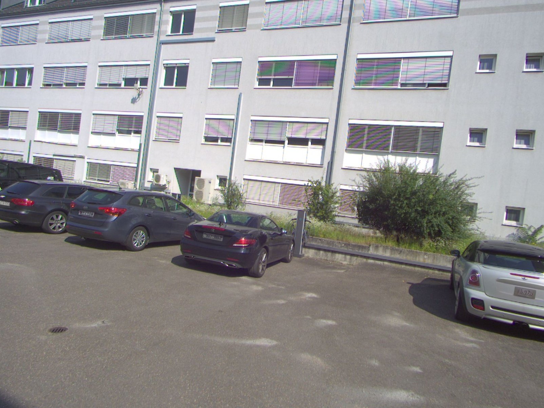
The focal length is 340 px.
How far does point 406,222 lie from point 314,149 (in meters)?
7.60

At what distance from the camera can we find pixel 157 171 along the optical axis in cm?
2044

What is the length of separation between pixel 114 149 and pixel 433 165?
61.0 ft

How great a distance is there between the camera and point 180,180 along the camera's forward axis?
20403 mm

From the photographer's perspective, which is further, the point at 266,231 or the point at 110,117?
the point at 110,117

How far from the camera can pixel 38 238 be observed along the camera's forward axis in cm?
863

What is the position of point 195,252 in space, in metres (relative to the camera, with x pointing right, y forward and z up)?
(-1.58, 6.95, -0.97)

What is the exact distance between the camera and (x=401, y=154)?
15.4 meters

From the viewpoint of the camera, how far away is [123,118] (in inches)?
864

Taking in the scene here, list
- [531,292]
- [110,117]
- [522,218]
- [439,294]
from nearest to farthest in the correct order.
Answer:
1. [531,292]
2. [439,294]
3. [522,218]
4. [110,117]

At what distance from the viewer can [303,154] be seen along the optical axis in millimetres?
17118

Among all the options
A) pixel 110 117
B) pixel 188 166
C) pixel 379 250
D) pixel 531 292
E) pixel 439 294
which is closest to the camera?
pixel 531 292

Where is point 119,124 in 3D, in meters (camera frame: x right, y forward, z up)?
(-9.68, 21.75, 4.86)

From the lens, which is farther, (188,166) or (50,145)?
(50,145)

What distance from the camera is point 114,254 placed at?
7810 millimetres

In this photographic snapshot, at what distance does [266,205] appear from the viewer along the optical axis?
17578 mm

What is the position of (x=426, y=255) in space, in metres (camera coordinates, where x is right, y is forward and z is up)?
(4.54, 9.71, -1.45)

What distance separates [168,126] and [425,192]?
49.7 feet

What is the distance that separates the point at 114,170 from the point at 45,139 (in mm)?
6915

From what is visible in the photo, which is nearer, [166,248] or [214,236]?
[214,236]

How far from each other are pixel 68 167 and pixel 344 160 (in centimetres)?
1856

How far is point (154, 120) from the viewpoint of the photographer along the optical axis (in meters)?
20.5

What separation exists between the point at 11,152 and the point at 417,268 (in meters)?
28.6
